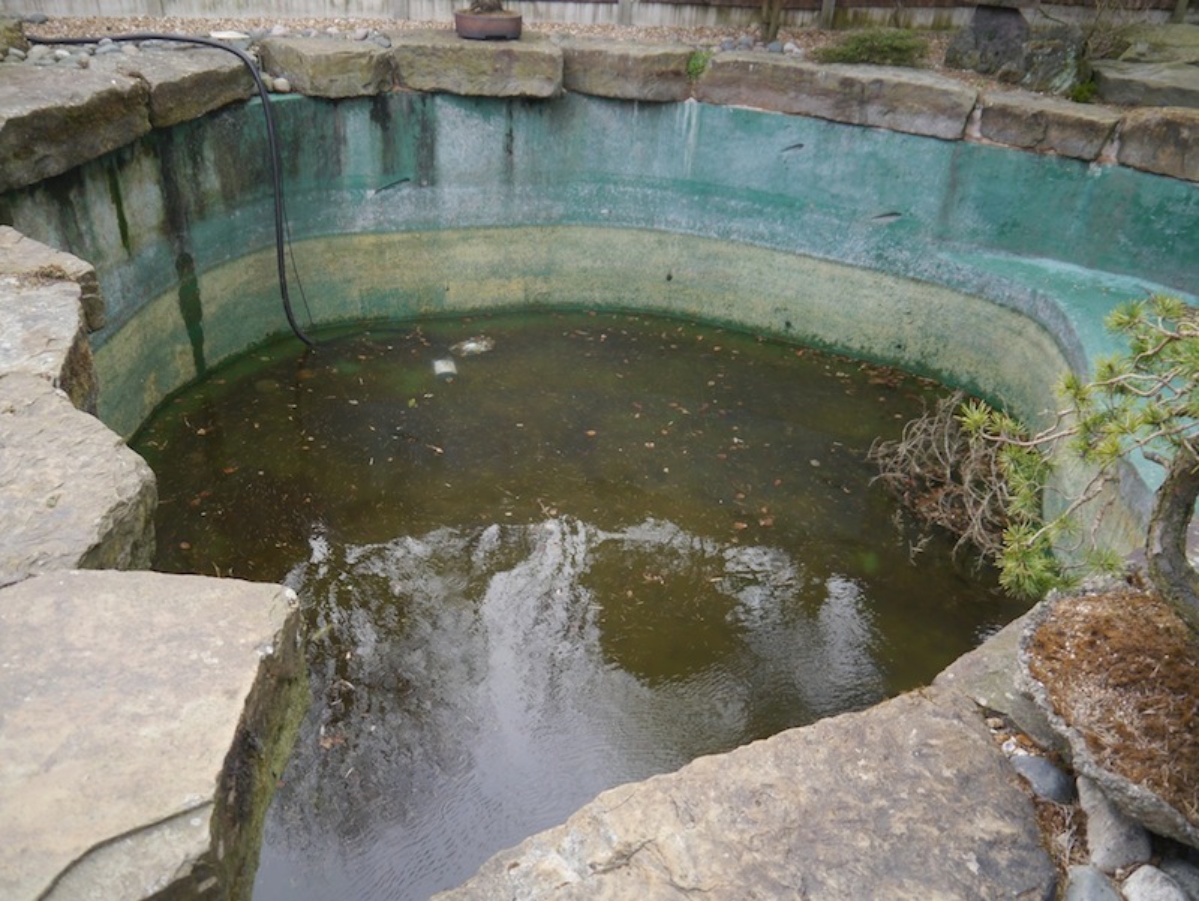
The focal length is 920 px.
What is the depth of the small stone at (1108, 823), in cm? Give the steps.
Edge pixels: (1087, 778), (1103, 872)
Actual size ~ 19.8 cm
Size in the image = sqrt((1103 - 1087)**2 + (872 - 778)**2) = 95 px
Depth = focal length * actual size / size in the image = 920 * 19.8 / 95 = 191.7 cm
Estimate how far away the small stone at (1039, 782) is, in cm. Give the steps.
Edge pixels: (1014, 754), (1073, 802)
Actual size ~ 17.3 cm
Size in the image = sqrt((1073 - 1014)**2 + (802 - 754)**2) = 76 px
Depth = focal length * actual size / size in the image = 920 * 17.3 / 76 = 209.4 cm
